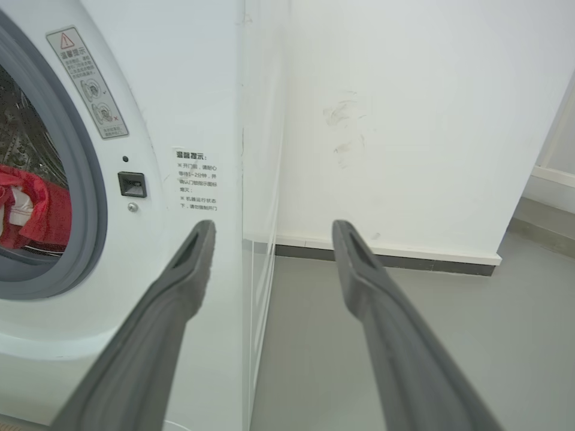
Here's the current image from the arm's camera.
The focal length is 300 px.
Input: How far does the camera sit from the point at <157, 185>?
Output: Close to 244 millimeters.
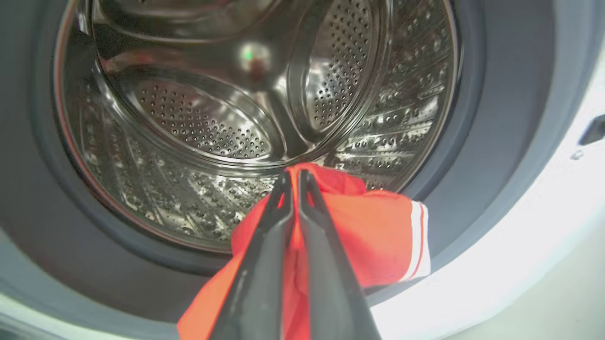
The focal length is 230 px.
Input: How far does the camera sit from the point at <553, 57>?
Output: Close to 118 millimeters.
